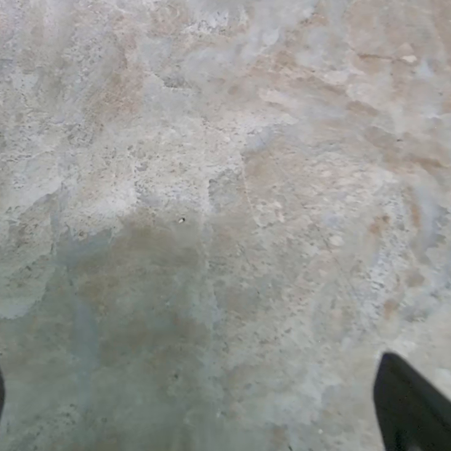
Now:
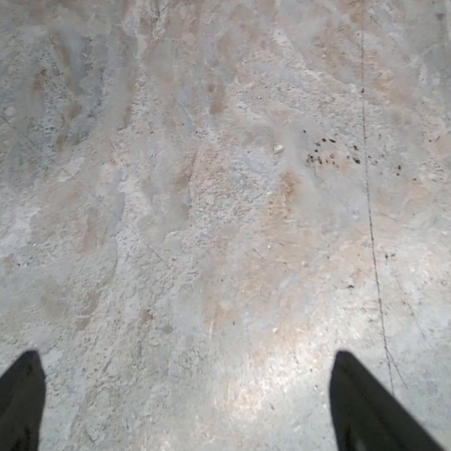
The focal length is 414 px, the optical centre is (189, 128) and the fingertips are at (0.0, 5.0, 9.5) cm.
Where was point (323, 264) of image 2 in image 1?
out of view
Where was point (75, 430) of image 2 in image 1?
out of view
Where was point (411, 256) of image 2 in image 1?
out of view
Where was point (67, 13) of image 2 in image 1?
[425, 174]
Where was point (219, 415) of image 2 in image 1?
out of view
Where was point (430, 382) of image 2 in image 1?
out of view
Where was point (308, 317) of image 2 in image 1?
out of view
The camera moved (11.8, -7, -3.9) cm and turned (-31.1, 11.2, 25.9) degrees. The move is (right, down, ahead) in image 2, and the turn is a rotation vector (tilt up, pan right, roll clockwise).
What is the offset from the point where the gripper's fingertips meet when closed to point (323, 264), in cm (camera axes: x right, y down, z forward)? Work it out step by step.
Same point in image 1: out of view, so can't triangulate
Estimated depth: about 23.3 cm
Right of the camera: about 7.5 cm
Down from the camera: about 7.2 cm
From the fingertips = (right, down, depth) - fingertips = (7.5, 7.2, 23.3) - (0.0, 5.0, 9.5) = (7.5, 2.2, 13.8) cm
Would the fingertips close on that exact spot? no
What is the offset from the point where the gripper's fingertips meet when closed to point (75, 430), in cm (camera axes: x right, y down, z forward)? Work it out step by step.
Same point in image 1: out of view, so can't triangulate
Estimated depth: about 21.8 cm
Right of the camera: about -6.0 cm
Down from the camera: about 14.9 cm
From the fingertips = (right, down, depth) - fingertips = (-6.0, 14.9, 21.8) - (0.0, 5.0, 9.5) = (-6.0, 9.9, 12.3) cm
Would the fingertips close on that exact spot? no
